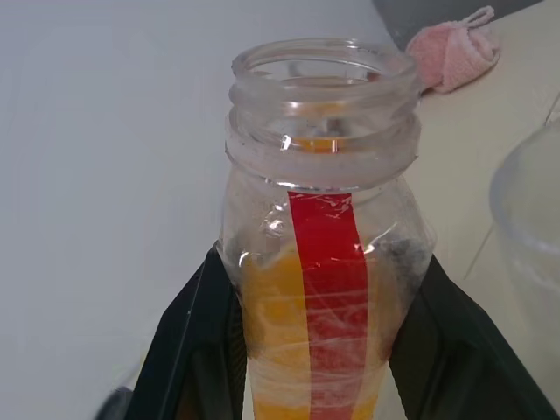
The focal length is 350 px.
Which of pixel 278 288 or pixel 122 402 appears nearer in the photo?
pixel 278 288

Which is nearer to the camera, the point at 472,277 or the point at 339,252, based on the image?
the point at 339,252

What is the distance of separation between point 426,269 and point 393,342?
0.017 m

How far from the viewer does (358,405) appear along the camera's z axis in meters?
0.080

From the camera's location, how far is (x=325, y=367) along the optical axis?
7.1 cm

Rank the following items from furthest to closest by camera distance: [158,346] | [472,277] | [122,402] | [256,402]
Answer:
[122,402] → [472,277] → [256,402] → [158,346]

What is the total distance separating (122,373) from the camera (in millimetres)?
523

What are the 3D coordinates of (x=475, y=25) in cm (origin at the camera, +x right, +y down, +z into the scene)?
(26.8, -25.6, 47.2)

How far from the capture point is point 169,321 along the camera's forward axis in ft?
0.205

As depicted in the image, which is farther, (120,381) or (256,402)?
(120,381)

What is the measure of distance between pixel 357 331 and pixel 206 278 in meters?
0.031

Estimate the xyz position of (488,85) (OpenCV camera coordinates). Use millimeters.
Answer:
(281, -171, 463)

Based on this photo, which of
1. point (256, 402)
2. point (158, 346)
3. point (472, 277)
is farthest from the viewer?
point (472, 277)

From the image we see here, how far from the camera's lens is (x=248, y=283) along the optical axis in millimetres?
67

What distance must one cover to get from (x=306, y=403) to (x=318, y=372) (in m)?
0.013

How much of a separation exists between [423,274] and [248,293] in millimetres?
34

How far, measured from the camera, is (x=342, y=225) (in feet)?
0.223

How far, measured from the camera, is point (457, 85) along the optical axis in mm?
496

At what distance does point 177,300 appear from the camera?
0.066 m

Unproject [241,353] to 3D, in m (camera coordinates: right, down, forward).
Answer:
(-0.008, 0.029, 0.071)

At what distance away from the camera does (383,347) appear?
0.232ft

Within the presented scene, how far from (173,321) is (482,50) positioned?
56.8cm
